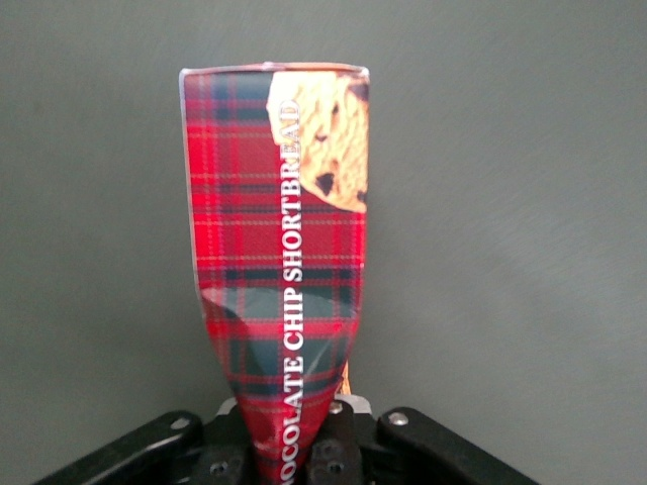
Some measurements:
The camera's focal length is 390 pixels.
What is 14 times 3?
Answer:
14 times 3 is 42.
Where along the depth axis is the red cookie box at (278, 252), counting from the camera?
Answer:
approx. 3.5 in
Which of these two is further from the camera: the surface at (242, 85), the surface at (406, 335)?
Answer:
the surface at (406, 335)
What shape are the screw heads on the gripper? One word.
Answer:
Round
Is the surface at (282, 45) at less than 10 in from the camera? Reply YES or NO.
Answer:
YES
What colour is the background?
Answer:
The background is grey.
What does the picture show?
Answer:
A gripper holds a red tartan package of chocolate chip shortbread in front of a plain grey background.
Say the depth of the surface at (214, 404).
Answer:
approx. 7.1 in
